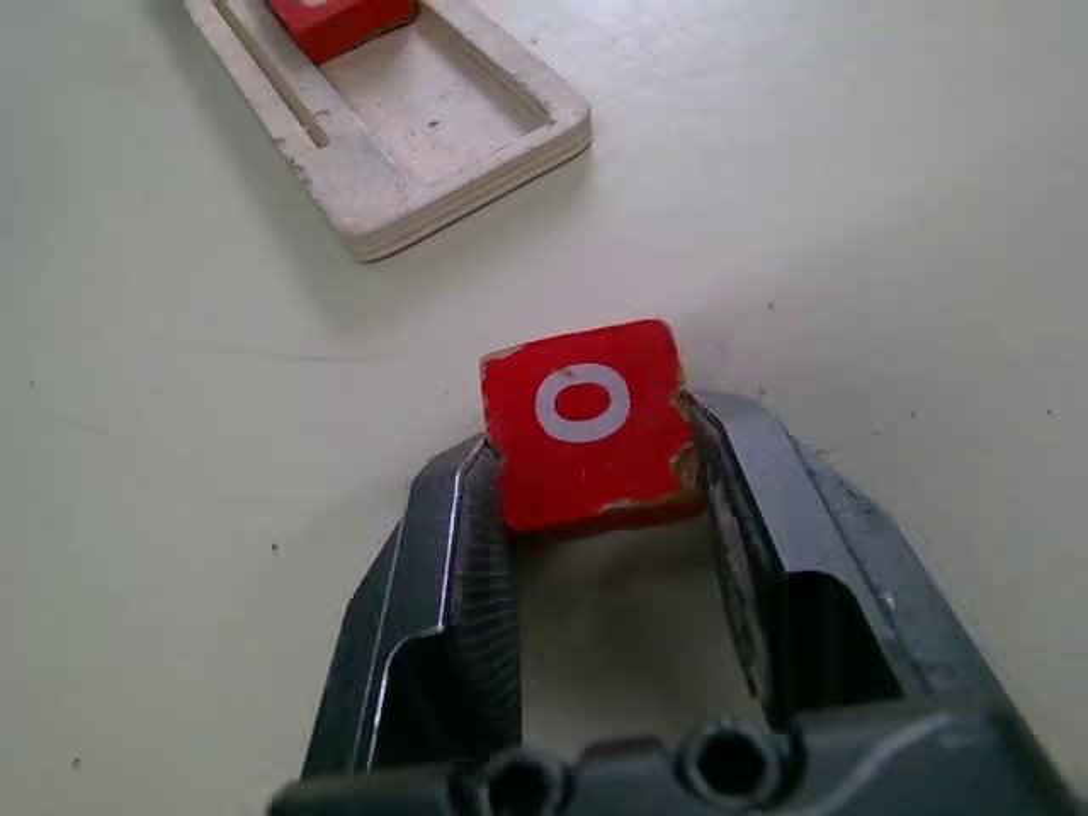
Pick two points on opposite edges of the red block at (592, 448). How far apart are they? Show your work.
Real size ≈ 3.2 cm
Edges: (573, 334), (606, 529)
Size in the image = √((606 - 573)² + (529 - 334)²) = 198 px
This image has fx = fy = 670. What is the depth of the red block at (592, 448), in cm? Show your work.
Distance = focal length × real size / size in the image = 670 × 3.2 / 198 = 10.8 cm
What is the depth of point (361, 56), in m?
0.166
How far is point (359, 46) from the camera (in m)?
0.168
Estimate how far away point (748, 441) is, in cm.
7.7
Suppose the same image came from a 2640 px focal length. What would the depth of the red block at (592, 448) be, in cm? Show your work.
Distance = focal length × real size / size in the image = 2640 × 3.2 / 198 = 42.7 cm
